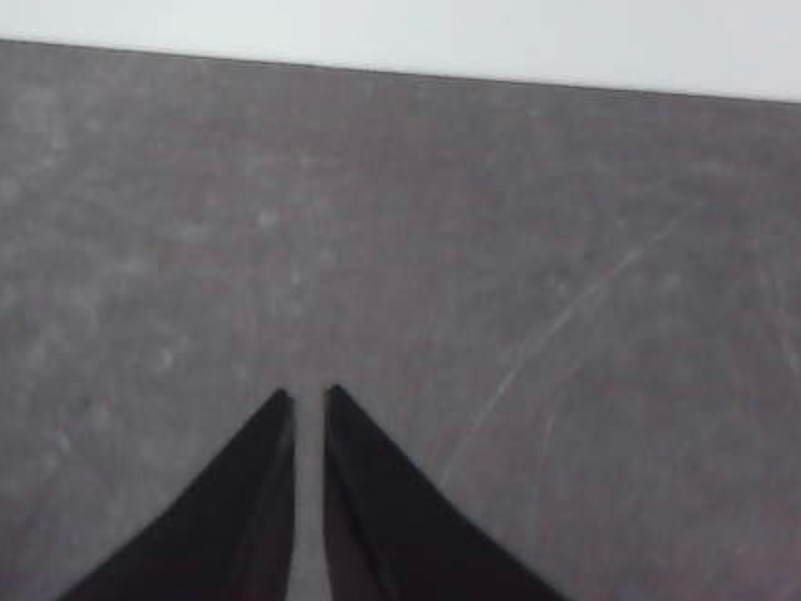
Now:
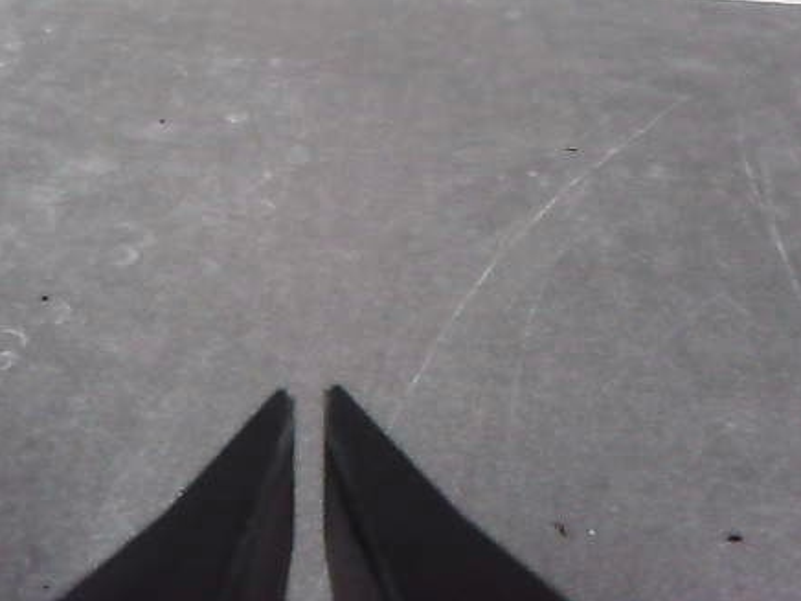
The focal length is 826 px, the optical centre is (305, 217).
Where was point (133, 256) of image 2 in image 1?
[169, 360]
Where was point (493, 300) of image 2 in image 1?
[511, 412]
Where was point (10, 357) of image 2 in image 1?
[53, 462]
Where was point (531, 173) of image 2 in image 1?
[550, 280]
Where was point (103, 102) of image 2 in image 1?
[143, 201]
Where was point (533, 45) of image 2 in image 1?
[553, 145]
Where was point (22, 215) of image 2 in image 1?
[66, 317]
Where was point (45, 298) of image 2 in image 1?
[86, 403]
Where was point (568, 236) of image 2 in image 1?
[585, 346]
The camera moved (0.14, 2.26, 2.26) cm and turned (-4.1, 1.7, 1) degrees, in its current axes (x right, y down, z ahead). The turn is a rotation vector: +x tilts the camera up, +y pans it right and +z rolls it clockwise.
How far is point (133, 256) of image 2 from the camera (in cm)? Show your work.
In image 1: (169, 360)
Lens distortion: small
Corrected for the turn = (169, 360) rotated by (4.1, -1.7, -1) degrees = (147, 303)
Disparity in y = 303 − 256 = 47 px
Pixels from centre = 303 − 217 = 86 px
Depth = (focal length × move down − pixels from centre × move ahead) / disparity = (826 × 2.26 − 86 × 2.26) / 47 = (1866.76 − 194.36) / 47 = 1672.4 / 47 = 35.6 cm
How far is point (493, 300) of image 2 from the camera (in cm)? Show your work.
In image 1: (511, 412)
Lens distortion: small
Corrected for the turn = (511, 412) rotated by (4.1, -1.7, -1) degrees = (485, 346)
Disparity in y = 346 − 300 = 46 px
Pixels from centre = 346 − 217 = 129 px
Depth = (focal length × move down − pixels from centre × move ahead) / disparity = (826 × 2.26 − 129 × 2.26) / 46 = (1866.76 − 291.54) / 46 = 1575.22 / 46 = 34.2 cm
